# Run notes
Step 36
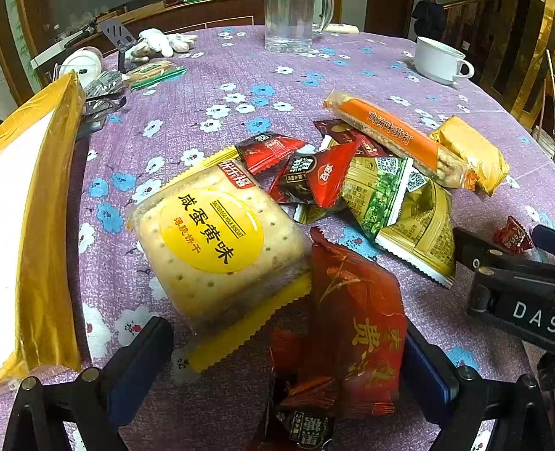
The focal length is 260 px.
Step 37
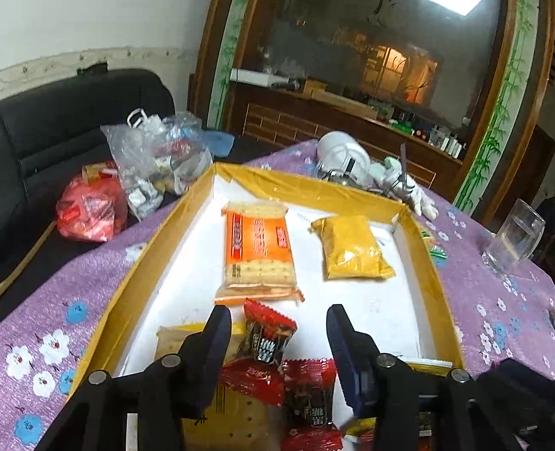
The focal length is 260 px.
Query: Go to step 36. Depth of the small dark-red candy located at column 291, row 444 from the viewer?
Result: 2.6 in
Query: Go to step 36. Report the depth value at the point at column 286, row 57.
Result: 13.1 in
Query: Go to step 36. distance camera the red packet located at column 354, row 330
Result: 3.0 in
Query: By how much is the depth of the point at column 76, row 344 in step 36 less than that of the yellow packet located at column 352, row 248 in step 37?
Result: 5.3 in
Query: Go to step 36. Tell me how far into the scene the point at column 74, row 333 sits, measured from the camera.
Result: 3.7 in
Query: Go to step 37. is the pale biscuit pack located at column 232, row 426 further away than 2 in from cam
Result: Yes
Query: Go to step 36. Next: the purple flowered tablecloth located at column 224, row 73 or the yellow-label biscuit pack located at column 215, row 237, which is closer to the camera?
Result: The yellow-label biscuit pack
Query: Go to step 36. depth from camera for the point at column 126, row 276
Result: 4.6 in
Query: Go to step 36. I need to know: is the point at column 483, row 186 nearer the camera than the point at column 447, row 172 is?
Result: No
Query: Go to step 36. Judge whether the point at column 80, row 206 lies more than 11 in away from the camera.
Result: No
